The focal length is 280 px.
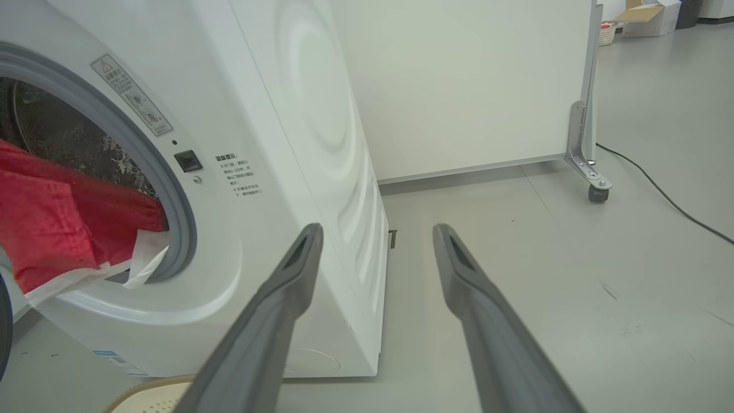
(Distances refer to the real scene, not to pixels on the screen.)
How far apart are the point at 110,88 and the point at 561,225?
2.743ft

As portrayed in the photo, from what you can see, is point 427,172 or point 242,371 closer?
point 242,371

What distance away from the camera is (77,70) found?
0.756 feet

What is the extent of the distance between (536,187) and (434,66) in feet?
1.494

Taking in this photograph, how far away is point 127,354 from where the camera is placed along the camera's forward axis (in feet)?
1.649

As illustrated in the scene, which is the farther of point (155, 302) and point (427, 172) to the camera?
point (427, 172)

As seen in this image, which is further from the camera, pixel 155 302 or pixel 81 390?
pixel 81 390

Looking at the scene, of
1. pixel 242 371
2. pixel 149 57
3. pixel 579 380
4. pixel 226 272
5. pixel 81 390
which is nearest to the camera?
pixel 242 371

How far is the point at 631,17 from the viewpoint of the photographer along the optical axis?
1859 mm

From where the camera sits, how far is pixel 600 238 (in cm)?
61.5

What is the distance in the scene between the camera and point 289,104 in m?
0.302

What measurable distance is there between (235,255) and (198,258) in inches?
2.64

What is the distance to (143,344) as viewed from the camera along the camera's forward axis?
46.8 centimetres

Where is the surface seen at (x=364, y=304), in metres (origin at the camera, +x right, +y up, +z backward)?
(-0.003, -0.163, -0.460)

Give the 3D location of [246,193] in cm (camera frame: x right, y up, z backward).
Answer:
(-11.5, 1.2, -26.9)

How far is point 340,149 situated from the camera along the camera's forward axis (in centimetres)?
45.6

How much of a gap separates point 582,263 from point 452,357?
0.344 meters

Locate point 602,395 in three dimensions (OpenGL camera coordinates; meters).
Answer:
(0.340, -0.275, -0.388)

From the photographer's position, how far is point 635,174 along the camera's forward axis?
75.3 cm

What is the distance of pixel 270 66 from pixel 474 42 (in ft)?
1.893

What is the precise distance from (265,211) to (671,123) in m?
1.330

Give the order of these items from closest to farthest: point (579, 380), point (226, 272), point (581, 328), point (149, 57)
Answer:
point (149, 57) → point (226, 272) → point (579, 380) → point (581, 328)

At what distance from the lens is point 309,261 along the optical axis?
0.086 metres
